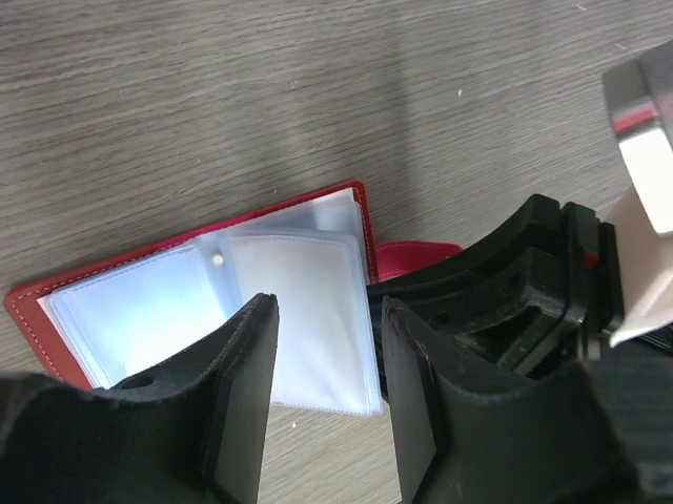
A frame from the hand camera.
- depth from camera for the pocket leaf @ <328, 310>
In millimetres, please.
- 173 mm, roughly.
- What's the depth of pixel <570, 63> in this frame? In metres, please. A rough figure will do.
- 0.25 m.
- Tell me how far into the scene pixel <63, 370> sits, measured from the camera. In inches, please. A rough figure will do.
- It's 7 in away.
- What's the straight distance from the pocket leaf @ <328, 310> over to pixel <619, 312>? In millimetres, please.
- About 102 mm, straight-line.
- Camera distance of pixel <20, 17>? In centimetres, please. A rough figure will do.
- Pixel <20, 17> sits about 13 cm away.
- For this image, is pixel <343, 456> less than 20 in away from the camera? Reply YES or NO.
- YES
